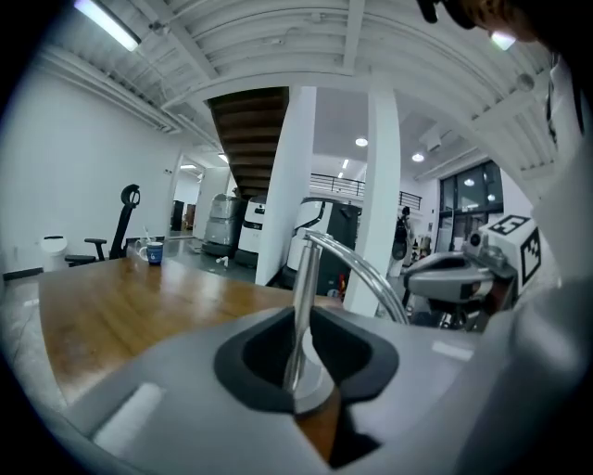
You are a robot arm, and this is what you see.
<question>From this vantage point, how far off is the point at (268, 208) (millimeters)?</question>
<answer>1206</answer>
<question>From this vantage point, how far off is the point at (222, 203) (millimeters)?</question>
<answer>2083</answer>
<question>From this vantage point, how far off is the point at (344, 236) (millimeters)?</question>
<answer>1312</answer>
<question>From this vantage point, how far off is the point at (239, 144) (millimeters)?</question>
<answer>2056</answer>
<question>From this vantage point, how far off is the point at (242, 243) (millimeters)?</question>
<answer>1917</answer>
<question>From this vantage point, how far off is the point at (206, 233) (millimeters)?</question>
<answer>2098</answer>
